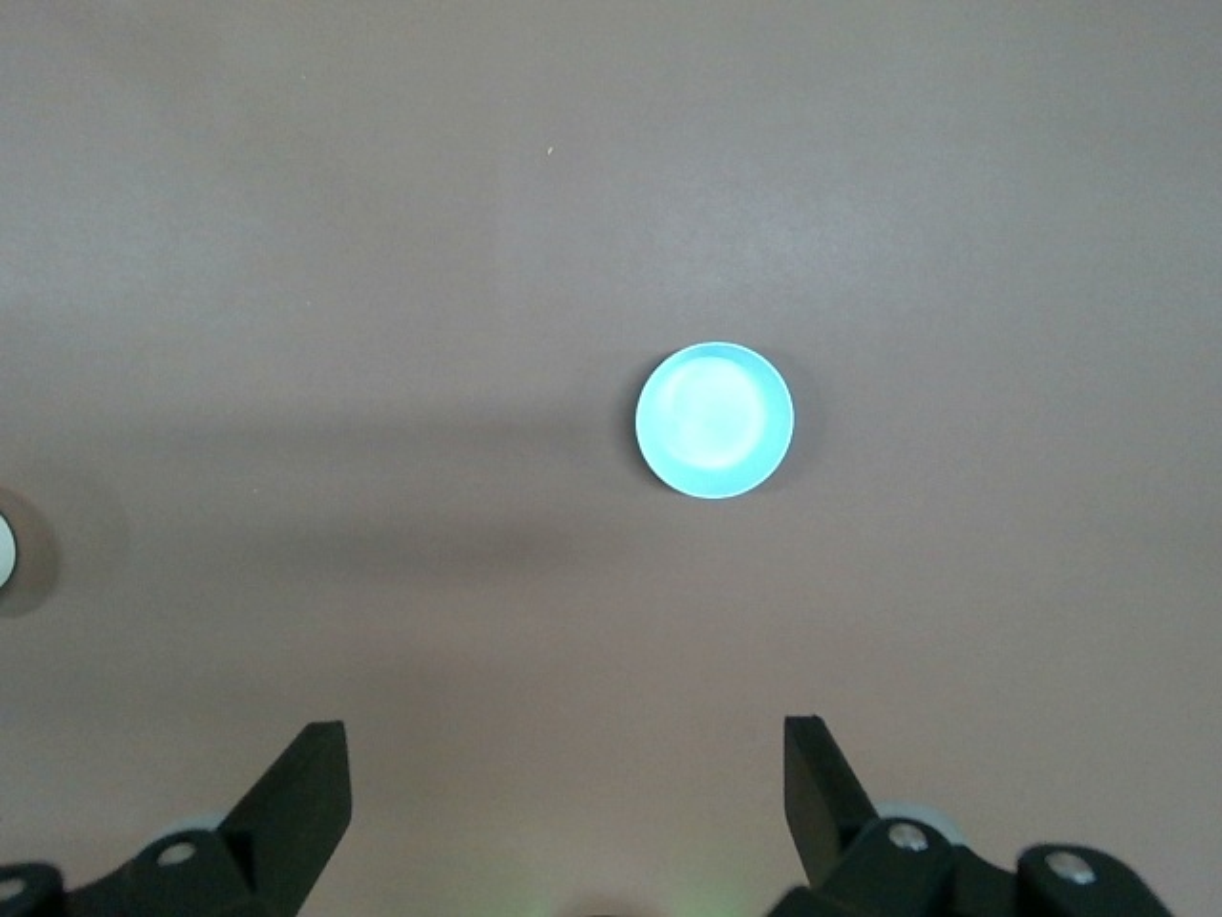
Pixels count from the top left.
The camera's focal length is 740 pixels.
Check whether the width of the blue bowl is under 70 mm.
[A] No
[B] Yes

A

